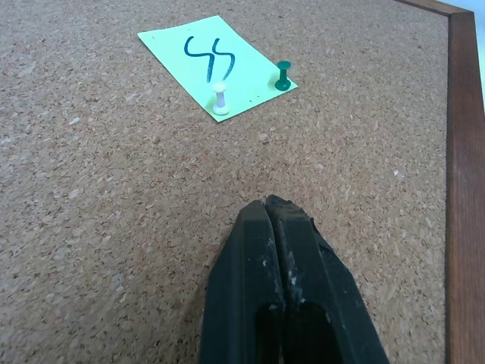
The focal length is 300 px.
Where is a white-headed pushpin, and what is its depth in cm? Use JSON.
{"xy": [221, 108], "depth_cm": 13.3}
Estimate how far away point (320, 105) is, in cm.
14.5
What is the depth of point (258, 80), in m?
0.151
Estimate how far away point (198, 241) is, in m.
0.097
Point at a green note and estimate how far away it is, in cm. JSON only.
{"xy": [251, 77], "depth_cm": 15.1}
